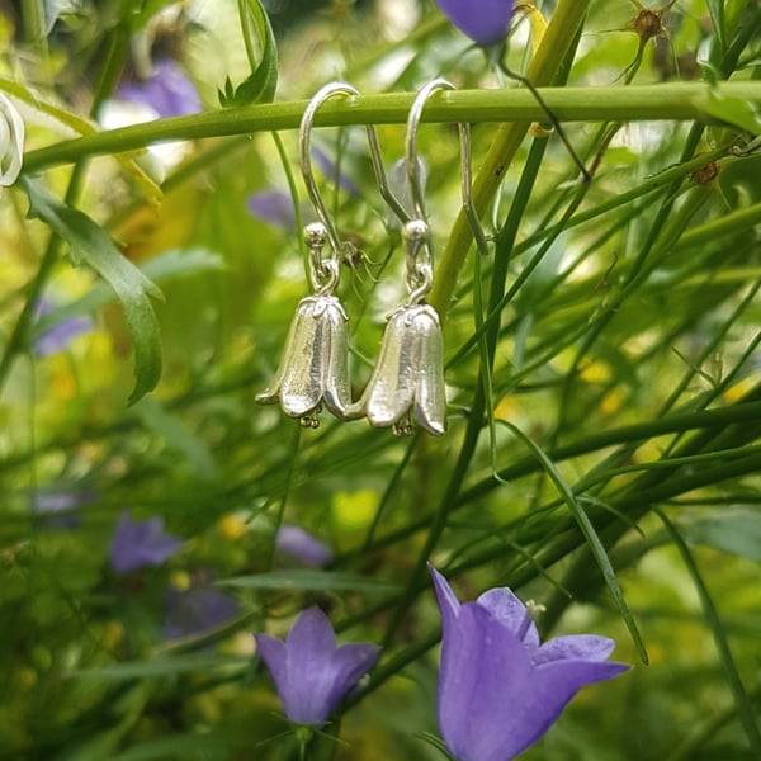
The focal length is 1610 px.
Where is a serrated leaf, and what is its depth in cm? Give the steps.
Location: (112, 273)
Endpoints: (28, 176), (160, 374)
Apparent size = √((160 - 28)² + (374 - 176)²) = 238 px
Actual size ≈ 2.5 cm
Depth = focal length · actual size / apparent size = 1610 · 2.5 / 238 = 16.9 cm
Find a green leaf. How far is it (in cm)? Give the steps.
Location: (589, 538)
Endpoints: (505, 421), (647, 662)
Apparent size = √((647 - 505)² + (662 - 421)²) = 280 px
Actual size ≈ 2.7 cm
Depth = focal length · actual size / apparent size = 1610 · 2.7 / 280 = 15.5 cm
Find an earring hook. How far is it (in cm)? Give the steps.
Location: (417, 199)
Endpoints: (420, 298), (438, 78)
Apparent size = √((438 - 420)² + (298 - 78)²) = 221 px
Actual size ≈ 2.1 cm
Depth = focal length · actual size / apparent size = 1610 · 2.1 / 221 = 15.3 cm
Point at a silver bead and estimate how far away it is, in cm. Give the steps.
Location: (313, 363)
Endpoints: (302, 424), (327, 296)
Apparent size = √((327 - 302)² + (424 - 296)²) = 130 px
Actual size ≈ 1.3 cm
Depth = focal length · actual size / apparent size = 1610 · 1.3 / 130 = 16.1 cm
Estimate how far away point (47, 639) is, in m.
0.25
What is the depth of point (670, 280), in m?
0.21
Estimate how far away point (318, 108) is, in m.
0.15
